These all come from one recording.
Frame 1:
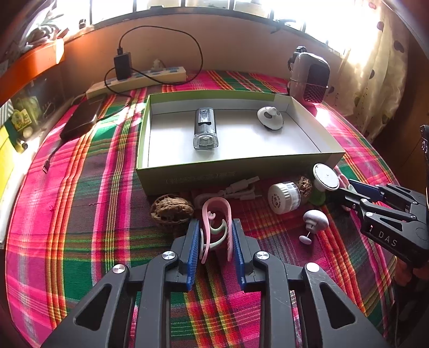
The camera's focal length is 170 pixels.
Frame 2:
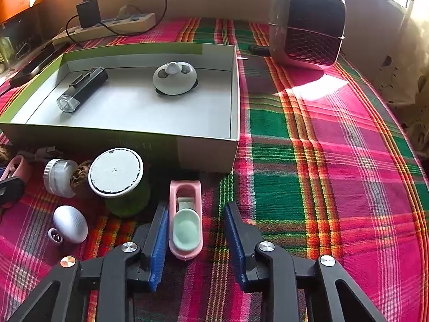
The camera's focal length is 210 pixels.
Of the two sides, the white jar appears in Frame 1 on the right.
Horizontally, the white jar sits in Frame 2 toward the left.
